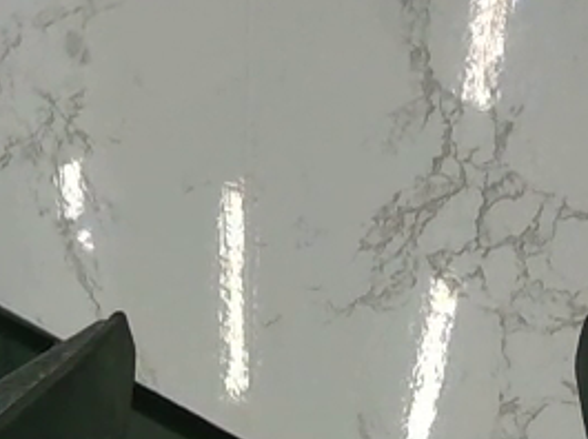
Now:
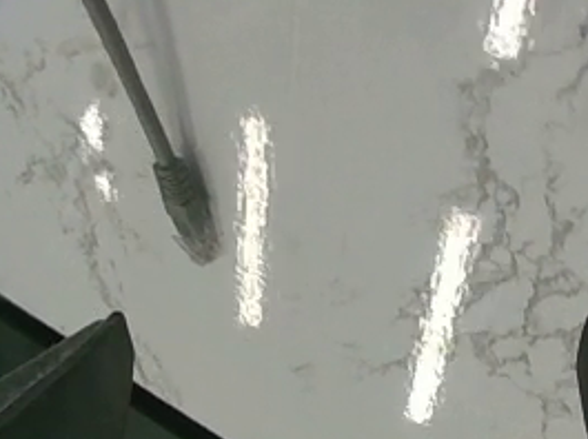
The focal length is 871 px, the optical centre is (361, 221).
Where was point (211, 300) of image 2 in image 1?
[187, 263]
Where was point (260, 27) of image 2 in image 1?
out of view
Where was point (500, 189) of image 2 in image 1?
[444, 99]
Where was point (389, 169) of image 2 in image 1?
[342, 95]
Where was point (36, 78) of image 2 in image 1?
[12, 55]
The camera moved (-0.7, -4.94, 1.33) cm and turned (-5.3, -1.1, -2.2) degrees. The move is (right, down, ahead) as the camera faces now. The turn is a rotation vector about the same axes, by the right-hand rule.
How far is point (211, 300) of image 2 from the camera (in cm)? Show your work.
Same point in image 1: (187, 263)
Lens distortion: small
With the camera's turn undone = (187, 263) rotated by (5.3, 1.1, 2.2) degrees = (204, 176)
Disparity in y = 176 − 300 = -124 px
Pixels from centre = 176 − 221 = -45 px
Depth = (focal length × move down − pixels from centre × move ahead) ÷ disparity = (871 × (-4.94) − (-45) × 1.33) ÷ (-124) = (-4302.74 − (-59.85)) ÷ (-124) = -4242.89 ÷ (-124) = 34.2 cm
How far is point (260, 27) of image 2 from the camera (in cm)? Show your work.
Same point in image 1: out of view, so can't triangulate
Depth by eye ≈ 25.4 cm
